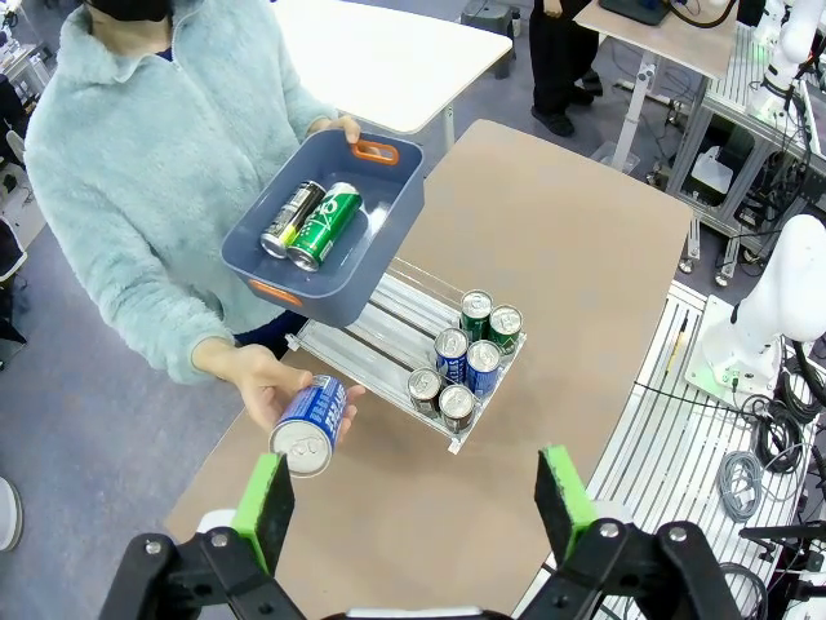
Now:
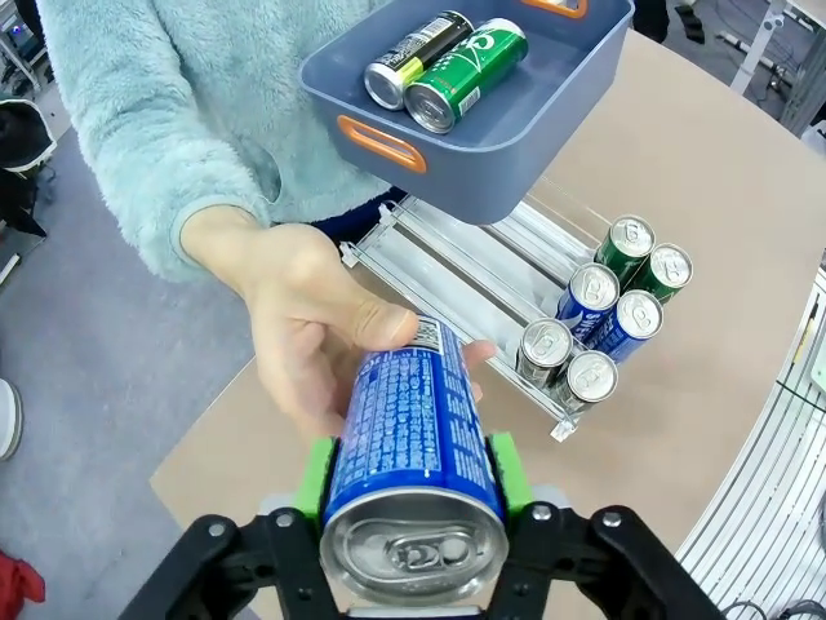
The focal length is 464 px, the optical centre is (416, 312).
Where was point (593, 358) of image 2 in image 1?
[455, 389]
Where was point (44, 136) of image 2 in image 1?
[15, 248]
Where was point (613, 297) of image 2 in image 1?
[465, 347]
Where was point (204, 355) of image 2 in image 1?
[185, 440]
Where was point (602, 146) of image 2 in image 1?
[472, 233]
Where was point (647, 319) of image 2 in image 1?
[489, 359]
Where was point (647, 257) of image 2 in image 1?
[488, 317]
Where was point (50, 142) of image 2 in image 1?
[21, 254]
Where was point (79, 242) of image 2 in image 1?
[58, 347]
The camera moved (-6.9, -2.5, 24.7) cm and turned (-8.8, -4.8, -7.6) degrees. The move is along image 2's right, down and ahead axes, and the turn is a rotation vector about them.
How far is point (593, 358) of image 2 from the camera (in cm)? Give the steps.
Match in image 1: (455, 389)
Lens distortion: too large to triangulate
Depth by eye ≈ 44.1 cm
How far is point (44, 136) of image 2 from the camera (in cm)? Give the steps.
Match in image 1: (15, 248)
Lens distortion: too large to triangulate
Depth by eye ≈ 176.9 cm
